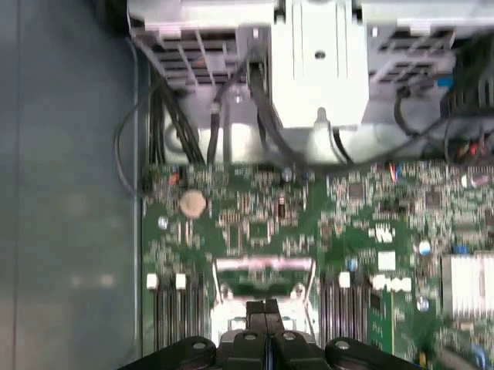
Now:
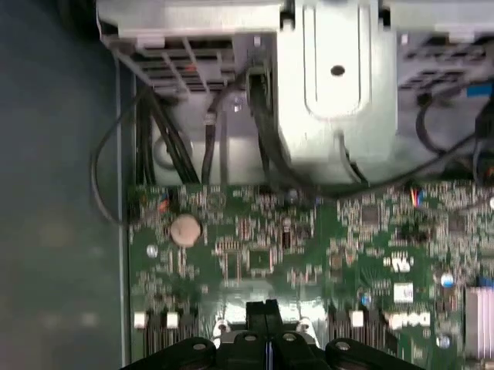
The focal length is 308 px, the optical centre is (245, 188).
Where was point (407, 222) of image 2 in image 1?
[389, 197]
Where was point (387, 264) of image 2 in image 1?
[372, 234]
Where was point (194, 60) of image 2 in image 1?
[203, 52]
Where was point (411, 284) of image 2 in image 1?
[393, 252]
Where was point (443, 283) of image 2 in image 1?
[421, 251]
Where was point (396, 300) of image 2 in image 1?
[380, 268]
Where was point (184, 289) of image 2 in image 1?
[191, 257]
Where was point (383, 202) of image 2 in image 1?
[367, 179]
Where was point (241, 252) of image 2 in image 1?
[242, 224]
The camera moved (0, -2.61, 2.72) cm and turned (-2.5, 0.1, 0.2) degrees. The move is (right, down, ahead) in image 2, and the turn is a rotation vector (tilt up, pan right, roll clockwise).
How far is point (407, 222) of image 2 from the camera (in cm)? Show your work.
Same point in image 1: (389, 197)
Lens distortion: small
With the camera's turn undone = (389, 197) rotated by (2.5, -0.1, -0.2) degrees = (388, 183)
Disparity in y = 183 − 222 = -39 px
Pixels from centre = 183 − 188 = -5 px
Depth = (focal length × move down − pixels from centre × move ahead) / disparity = (308 × (-2.61) − (-5) × 2.72) / (-39) = (-803.88 − (-13.6)) / (-39) = -790.28 / (-39) = 20.3 cm
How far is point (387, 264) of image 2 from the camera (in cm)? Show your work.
Same point in image 1: (372, 234)
Lens distortion: small
With the camera's turn undone = (372, 234) rotated by (2.5, -0.1, -0.2) degrees = (371, 220)
Disparity in y = 220 − 264 = -44 px
Pixels from centre = 220 − 188 = 32 px
Depth = (focal length × move down − pixels from centre × move ahead) / disparity = (308 × (-2.61) − 32 × 2.72) / (-44) = (-803.88 − 87.04) / (-44) = -890.92 / (-44) = 20.2 cm
